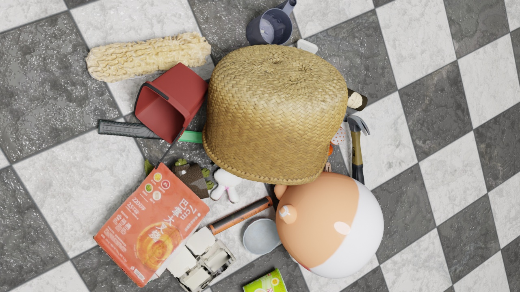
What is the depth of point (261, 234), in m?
0.98
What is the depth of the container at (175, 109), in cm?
79.3
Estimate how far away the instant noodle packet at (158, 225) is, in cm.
82.0
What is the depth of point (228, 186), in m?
0.94
